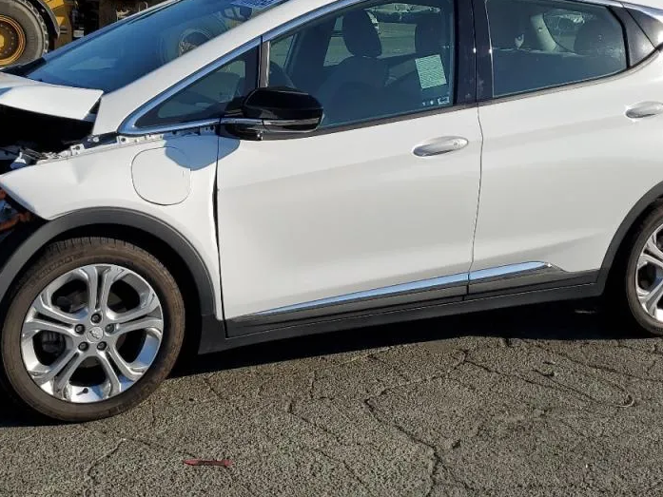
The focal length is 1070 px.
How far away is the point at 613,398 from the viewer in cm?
460

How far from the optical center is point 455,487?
12.2 feet

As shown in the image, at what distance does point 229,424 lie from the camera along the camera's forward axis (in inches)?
163

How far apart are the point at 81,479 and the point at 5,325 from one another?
63cm

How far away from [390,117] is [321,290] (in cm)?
78

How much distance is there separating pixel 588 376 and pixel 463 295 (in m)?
0.68

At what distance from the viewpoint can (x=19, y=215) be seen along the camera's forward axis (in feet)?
12.6

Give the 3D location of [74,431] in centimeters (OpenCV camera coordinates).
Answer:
(-97, 70, 402)

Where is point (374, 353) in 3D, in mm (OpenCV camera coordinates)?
(197, 491, 5014)

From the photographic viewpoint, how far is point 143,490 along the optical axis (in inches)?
141

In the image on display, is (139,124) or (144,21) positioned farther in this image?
(144,21)

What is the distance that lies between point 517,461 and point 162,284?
4.82ft

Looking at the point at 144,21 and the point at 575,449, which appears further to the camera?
the point at 144,21

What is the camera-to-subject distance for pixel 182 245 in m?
4.06

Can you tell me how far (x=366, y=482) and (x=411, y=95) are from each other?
1.69 meters

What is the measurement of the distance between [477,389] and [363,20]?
1667 millimetres

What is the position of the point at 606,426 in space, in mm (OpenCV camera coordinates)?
(1083, 701, 4310)

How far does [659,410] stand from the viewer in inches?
177

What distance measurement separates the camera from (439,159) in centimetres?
451

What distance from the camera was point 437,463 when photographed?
3.91 meters
